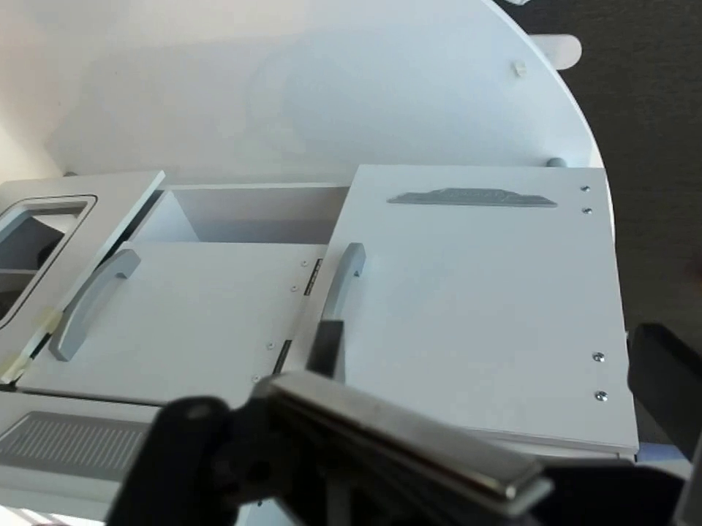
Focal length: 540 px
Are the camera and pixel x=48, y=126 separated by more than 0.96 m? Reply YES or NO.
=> NO.
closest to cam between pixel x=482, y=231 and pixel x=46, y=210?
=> pixel x=482, y=231
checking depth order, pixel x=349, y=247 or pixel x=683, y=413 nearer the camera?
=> pixel x=683, y=413
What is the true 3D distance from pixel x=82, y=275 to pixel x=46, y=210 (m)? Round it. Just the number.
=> 0.19
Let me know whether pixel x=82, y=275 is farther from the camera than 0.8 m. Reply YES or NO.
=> NO.
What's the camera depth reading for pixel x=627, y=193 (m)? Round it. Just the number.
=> 1.49
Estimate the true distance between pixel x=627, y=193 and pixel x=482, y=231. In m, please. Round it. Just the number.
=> 1.23
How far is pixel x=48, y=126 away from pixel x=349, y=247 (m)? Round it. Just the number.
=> 0.52
